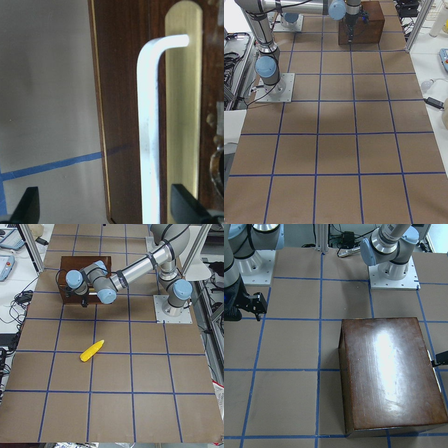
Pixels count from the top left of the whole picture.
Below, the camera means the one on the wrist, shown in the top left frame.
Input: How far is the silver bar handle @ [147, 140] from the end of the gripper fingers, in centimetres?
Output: 5.0 cm
